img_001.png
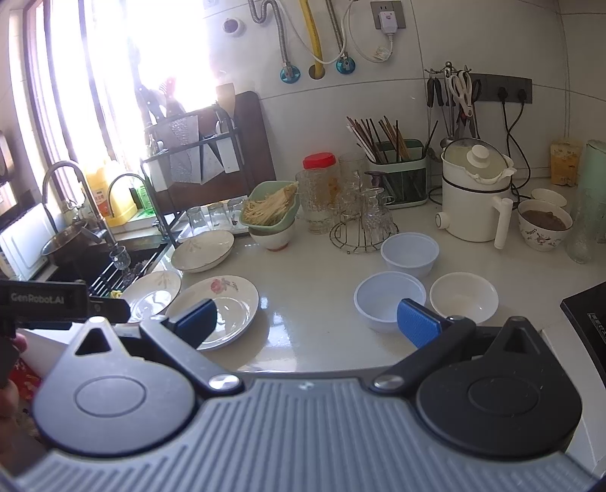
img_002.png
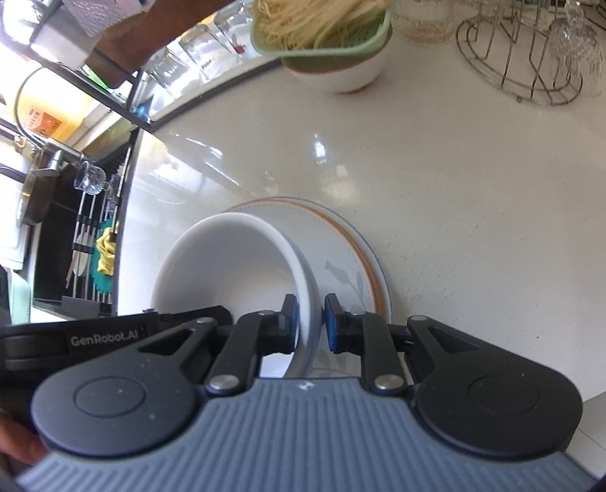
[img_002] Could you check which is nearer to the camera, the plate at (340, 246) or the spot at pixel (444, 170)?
The plate at (340, 246)
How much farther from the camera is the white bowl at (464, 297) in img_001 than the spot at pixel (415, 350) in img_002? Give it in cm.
34.9 cm
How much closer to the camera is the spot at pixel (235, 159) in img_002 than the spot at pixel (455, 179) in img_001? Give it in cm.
21.7 cm
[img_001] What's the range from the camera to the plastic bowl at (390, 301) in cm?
Roughly 46.9 cm
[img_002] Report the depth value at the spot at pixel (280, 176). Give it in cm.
Roughly 28.3 cm
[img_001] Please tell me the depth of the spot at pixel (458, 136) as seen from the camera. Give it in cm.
Roughly 64.5 cm
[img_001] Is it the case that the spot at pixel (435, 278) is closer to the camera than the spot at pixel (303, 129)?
Yes
